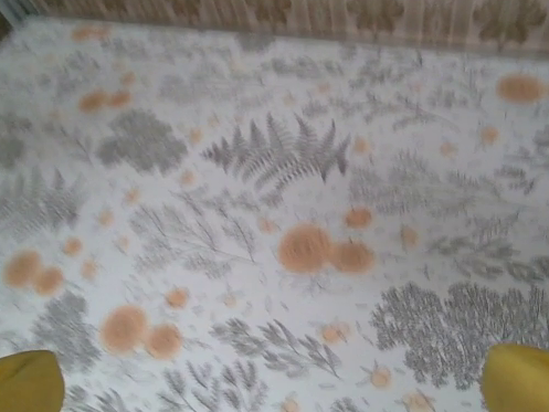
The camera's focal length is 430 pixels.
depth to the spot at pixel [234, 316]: 14 inches.
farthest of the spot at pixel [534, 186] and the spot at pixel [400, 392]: The spot at pixel [534, 186].
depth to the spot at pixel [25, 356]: 3 inches.
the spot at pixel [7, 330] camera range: 16 inches.
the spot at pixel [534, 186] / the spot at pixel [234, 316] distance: 11 inches.
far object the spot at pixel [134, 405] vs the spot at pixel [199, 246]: The spot at pixel [199, 246].
